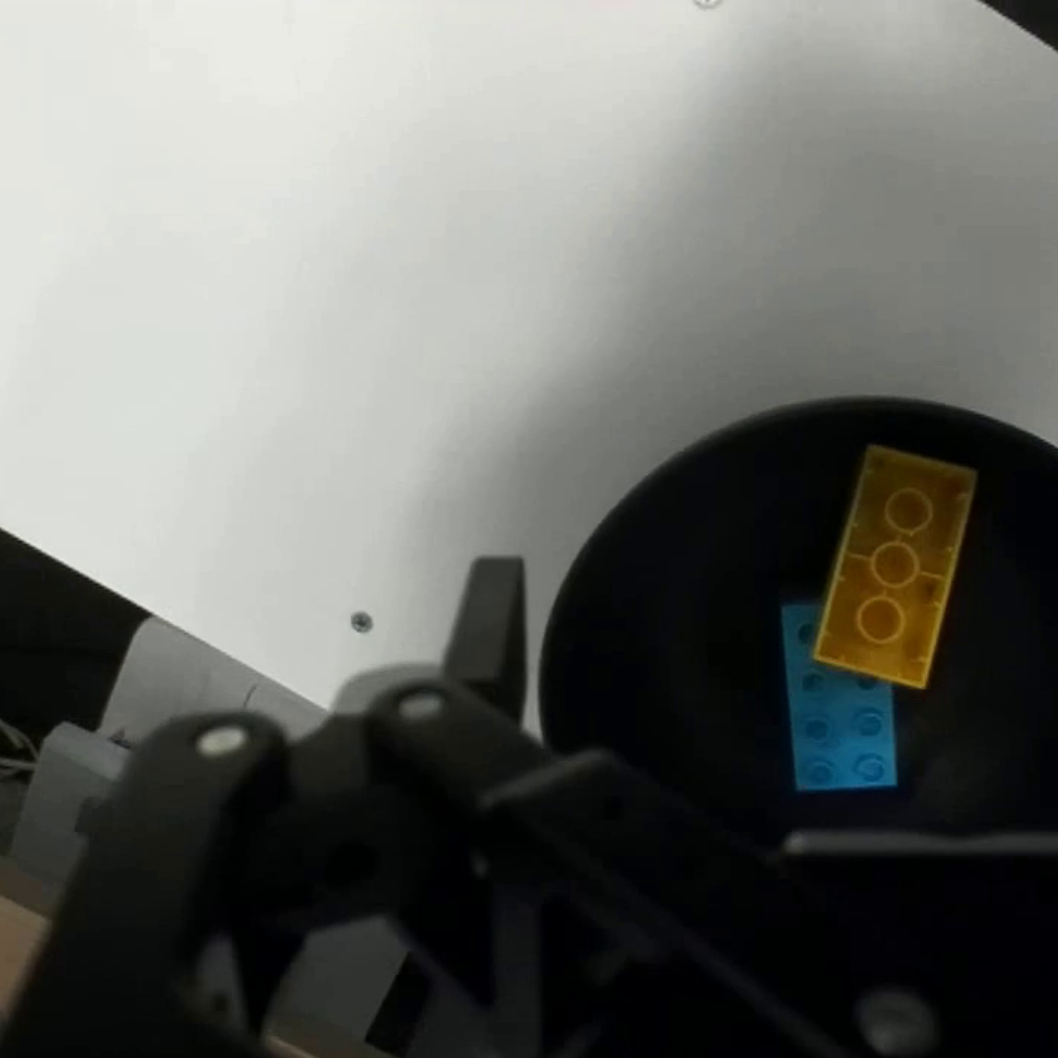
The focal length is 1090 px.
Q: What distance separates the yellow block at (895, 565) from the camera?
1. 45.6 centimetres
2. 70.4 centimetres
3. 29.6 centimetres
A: 3.
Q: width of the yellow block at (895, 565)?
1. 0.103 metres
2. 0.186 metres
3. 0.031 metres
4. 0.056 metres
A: 3.
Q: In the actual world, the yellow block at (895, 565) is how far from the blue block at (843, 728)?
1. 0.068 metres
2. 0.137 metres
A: 1.
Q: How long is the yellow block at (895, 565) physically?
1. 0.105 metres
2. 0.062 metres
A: 2.
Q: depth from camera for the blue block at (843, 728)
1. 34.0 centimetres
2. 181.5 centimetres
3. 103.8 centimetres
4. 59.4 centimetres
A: 1.
